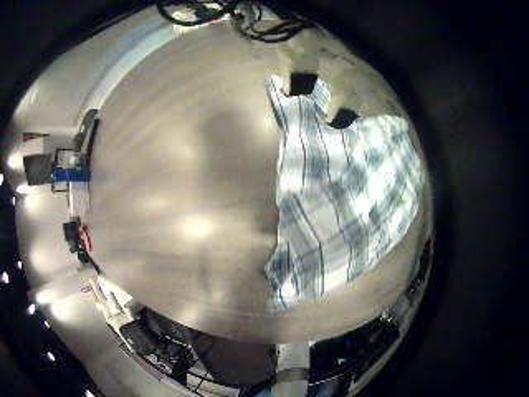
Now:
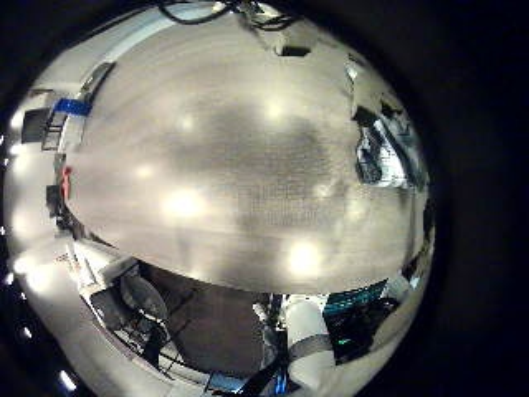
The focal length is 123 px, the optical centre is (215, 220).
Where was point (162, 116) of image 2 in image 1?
[150, 219]
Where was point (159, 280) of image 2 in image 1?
hidden
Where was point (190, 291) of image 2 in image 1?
hidden
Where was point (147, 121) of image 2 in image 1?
[140, 220]
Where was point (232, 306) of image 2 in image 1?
hidden
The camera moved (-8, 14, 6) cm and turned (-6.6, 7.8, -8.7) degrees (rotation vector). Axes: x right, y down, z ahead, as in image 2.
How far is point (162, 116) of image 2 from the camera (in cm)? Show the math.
In image 1: (150, 219)
Lens distortion: too large to triangulate
Depth by eye ≈ 17.7 cm
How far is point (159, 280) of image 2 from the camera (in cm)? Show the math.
In image 1: hidden, so can't triangulate
Depth by eye ≈ 138.8 cm
